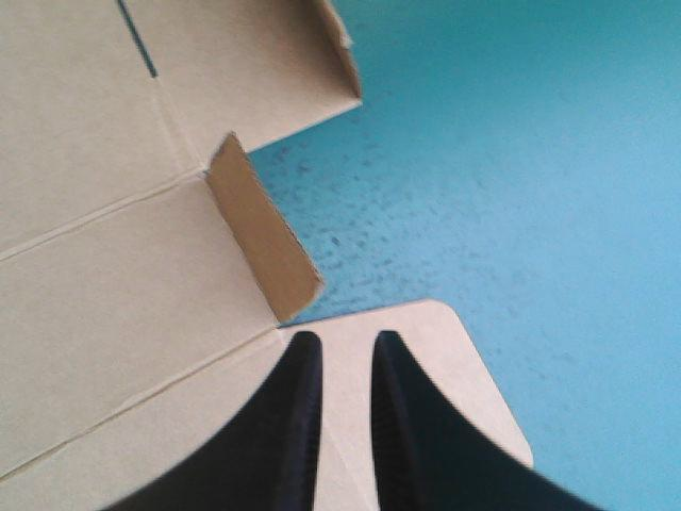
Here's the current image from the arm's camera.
The camera is separated from the spot at pixel [54, 329] by twenty-seven centimetres.
From the lens, the spot at pixel [149, 445] is about twenty-seven centimetres away.
The camera is separated from the spot at pixel [155, 421] by twenty-seven centimetres.
The spot at pixel [230, 53] lies at roughly thirty centimetres from the camera.
Measured from the camera, the spot at pixel [389, 479] is nine centimetres away.
